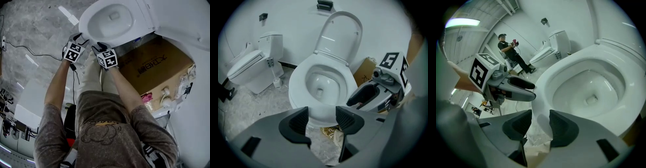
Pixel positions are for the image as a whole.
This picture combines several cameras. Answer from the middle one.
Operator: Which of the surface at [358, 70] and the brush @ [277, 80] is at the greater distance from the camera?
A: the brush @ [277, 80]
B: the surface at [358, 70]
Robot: B
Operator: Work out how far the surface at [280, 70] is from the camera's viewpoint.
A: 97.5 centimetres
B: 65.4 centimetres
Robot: B
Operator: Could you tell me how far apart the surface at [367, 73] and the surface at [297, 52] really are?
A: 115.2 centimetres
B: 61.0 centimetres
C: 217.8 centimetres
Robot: A
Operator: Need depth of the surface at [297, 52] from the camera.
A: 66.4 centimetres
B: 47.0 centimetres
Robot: A
